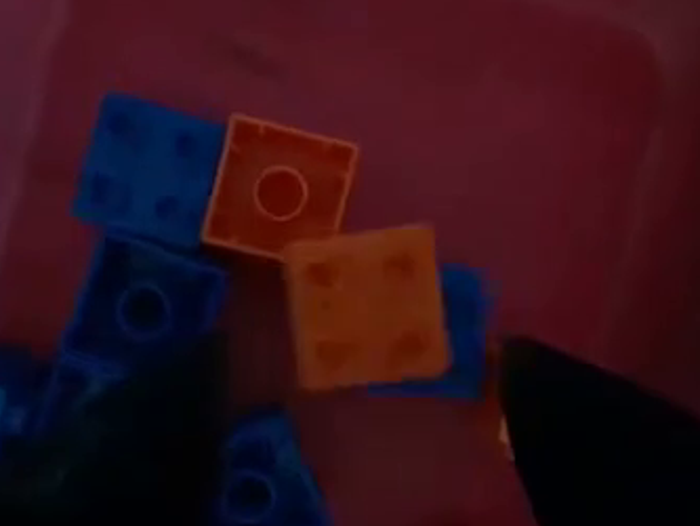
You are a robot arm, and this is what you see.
[request] Dragging a cursor across the photo from the left edge to the right edge, which would it pass first, the small blue studded brick at (154, 154) or the orange brick at (289, 167)?
A) the small blue studded brick B) the orange brick
[reply] A
[request] If the wrist turned the camera away from the red tray at (587, 34), would it be turning left or right?
A) left B) right
[reply] A
[request] If the photo is rotated 180 degrees, on which side of the small blue studded brick at (154, 154) does the orange brick at (289, 167) appear, right or left?
A) right B) left
[reply] B
